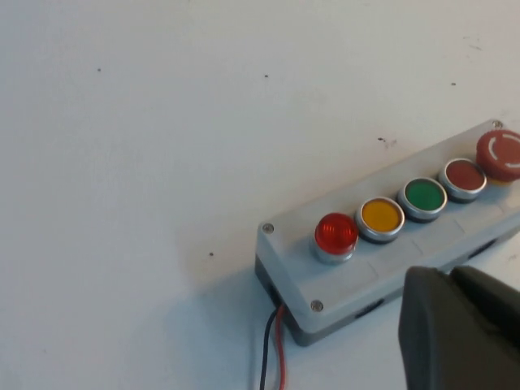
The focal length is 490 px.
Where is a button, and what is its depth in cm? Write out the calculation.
Location: (379, 217)
Edge pixels: (355, 220), (404, 220)
Size in pixels = 404 − 355 = 49 px
Actual size ≈ 2.8 cm
Depth = focal length × actual size / size in pixels = 490 × 2.8 / 49 = 28.0 cm
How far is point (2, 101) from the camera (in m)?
0.471
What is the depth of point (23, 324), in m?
0.359
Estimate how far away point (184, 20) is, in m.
0.522
